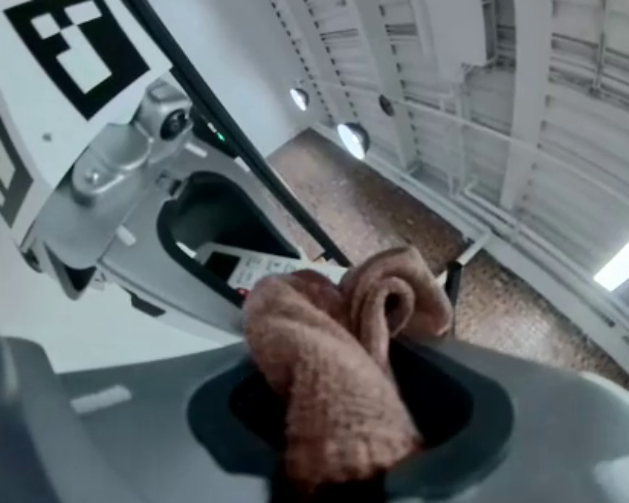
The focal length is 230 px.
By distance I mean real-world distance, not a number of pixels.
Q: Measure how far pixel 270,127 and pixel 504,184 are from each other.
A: About 5.38 metres, straight-line.
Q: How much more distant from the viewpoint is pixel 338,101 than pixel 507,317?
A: Just about 2.40 metres.
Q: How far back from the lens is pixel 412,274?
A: 0.10 metres.
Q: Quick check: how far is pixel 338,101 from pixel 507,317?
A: 4.95 metres
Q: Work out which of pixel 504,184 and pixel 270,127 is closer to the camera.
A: Going with pixel 504,184.
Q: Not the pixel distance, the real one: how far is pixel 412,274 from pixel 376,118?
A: About 4.52 metres apart.
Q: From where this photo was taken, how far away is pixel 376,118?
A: Approximately 3.73 metres.
